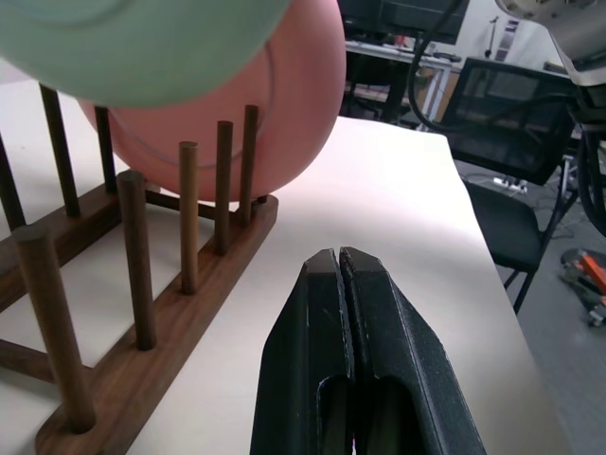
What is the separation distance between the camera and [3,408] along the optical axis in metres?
0.146

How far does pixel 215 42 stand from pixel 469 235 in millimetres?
284

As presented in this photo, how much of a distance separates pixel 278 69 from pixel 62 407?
18.4 cm

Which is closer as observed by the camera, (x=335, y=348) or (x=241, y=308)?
(x=335, y=348)

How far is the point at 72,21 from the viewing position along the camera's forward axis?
0.427 feet

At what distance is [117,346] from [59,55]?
116 millimetres

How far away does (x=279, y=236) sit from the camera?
0.286 m

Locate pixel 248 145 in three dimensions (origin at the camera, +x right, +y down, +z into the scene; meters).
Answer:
(-0.033, -0.051, 0.228)

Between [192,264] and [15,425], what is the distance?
0.296 feet

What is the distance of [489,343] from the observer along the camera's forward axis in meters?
0.222

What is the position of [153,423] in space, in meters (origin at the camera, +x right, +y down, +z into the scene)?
(-0.061, 0.079, 0.150)

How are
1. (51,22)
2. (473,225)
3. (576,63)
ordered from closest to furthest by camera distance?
(51,22) < (576,63) < (473,225)

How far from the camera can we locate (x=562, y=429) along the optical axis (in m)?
0.179

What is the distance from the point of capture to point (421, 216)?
1.171ft

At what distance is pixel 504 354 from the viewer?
0.216m

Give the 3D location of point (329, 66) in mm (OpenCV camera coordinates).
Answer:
(15, -91, 209)

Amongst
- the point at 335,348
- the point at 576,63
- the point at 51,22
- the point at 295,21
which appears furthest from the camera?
the point at 576,63

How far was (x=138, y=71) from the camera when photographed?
0.465ft

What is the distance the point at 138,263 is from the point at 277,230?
163 mm

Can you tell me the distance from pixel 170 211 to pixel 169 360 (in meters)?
0.155

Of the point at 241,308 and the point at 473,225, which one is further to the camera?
the point at 473,225

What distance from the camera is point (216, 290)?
201 millimetres

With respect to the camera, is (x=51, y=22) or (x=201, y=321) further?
(x=201, y=321)
